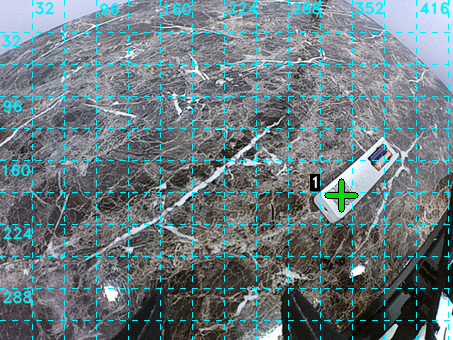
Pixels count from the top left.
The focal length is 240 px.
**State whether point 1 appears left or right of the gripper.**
Right, judging by the image.

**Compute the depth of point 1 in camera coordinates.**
It's roughly 22.7 cm from the lens.

